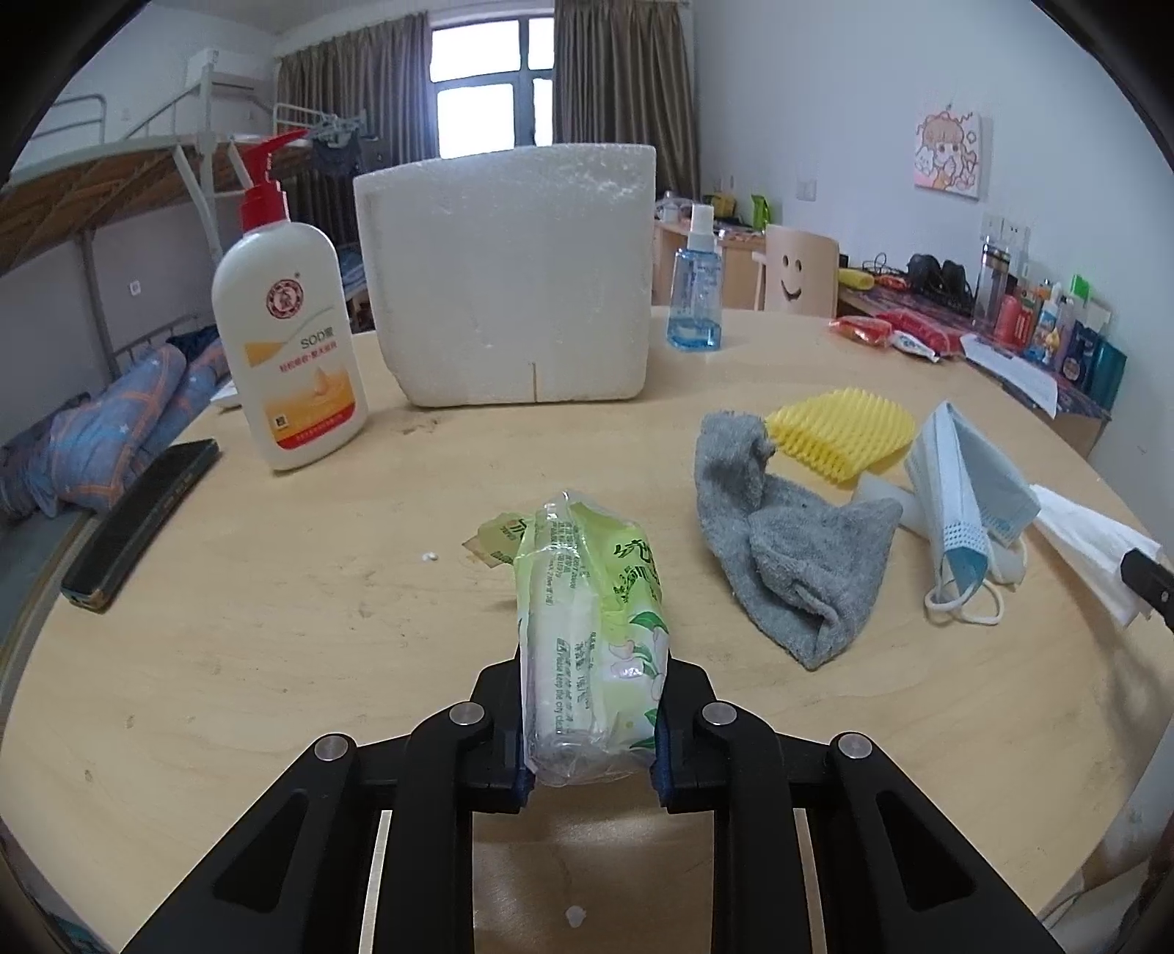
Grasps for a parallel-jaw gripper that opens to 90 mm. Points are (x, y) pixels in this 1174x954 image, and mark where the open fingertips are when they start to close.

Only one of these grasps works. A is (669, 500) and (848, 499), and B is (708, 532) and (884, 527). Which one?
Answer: A

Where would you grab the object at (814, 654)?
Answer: [[732, 605], [814, 489]]

